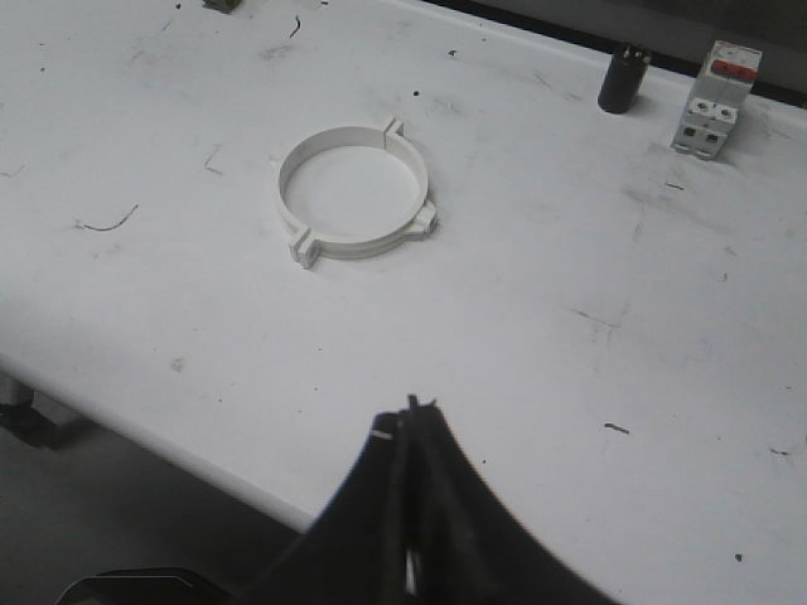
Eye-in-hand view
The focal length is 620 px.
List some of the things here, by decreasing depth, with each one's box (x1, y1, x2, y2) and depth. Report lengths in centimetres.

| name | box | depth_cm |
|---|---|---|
| black cylinder | [598, 43, 652, 113] | 50.4 |
| white circuit breaker | [672, 40, 762, 160] | 46.3 |
| white plastic ring | [277, 118, 436, 268] | 45.0 |

